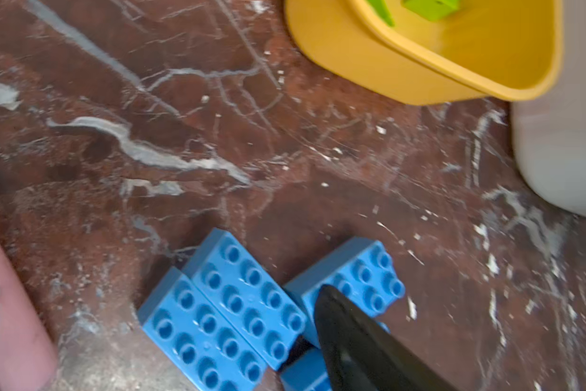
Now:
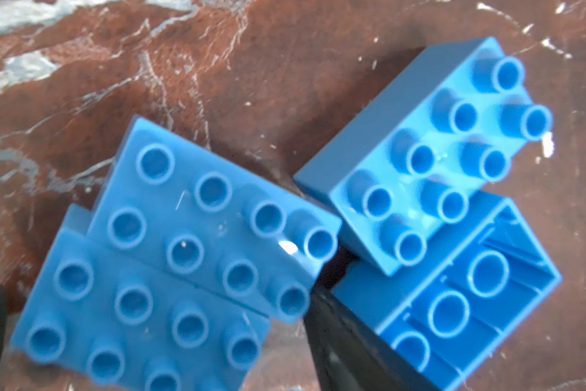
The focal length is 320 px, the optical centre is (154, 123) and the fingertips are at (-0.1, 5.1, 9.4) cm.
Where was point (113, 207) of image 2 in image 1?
[210, 269]
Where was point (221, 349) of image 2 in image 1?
[243, 368]
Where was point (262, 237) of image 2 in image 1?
[271, 310]
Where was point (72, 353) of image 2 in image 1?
[174, 342]
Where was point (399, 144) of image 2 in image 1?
[336, 279]
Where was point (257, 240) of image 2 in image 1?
[268, 310]
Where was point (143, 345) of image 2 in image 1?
[207, 351]
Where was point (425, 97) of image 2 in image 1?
[349, 260]
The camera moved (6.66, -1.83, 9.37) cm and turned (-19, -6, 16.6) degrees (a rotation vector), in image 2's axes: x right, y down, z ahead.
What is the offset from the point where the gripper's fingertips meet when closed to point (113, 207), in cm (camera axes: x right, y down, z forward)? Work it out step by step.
Same point in image 1: (210, 269)
Lens distortion: small
Without the rotation = (210, 269) rotated by (19, 6, -16.6) degrees = (262, 133)
Disparity in x = 262 - 113 = 149 px
Pixels from centre = 262 - 154 = 108 px
Depth = (focal length × move right - pixels from centre × move ahead) / disparity = (320 × 6.66 - 108 × 9.37) / 149 = (2131.2 - 1011.96) / 149 = 1119.24 / 149 = 7.5 cm
Right of the camera ≈ -1.0 cm
Down from the camera ≈ 1.8 cm
From the fingertips = (right, down, depth) - fingertips = (-1.0, 1.8, 7.5) - (-0.1, 5.1, 9.4) = (-0.9, -3.3, -1.9) cm
Between the fingers? no
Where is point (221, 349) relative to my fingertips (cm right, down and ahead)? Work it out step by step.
Same point in image 1: (243, 368)
Lens distortion: small
Without the rotation = (243, 368) rotated by (19, 6, -16.6) degrees = (308, 203)
Disparity in y = 203 - 349 = -146 px
Pixels from centre = 203 - 123 = 80 px
Depth = (focal length × move down - pixels from centre × move ahead) / disparity = (320 × (-1.83) - 80 × 9.37) / (-146) = (-585.6 - 749.6) / (-146) = -1335.2 / (-146) = 9.1 cm
Right of the camera ≈ 1.9 cm
Down from the camera ≈ 6.0 cm
From the fingertips = (right, down, depth) - fingertips = (1.9, 6.0, 9.1) - (-0.1, 5.1, 9.4) = (2.0, 0.9, -0.3) cm
Between the fingers? yes
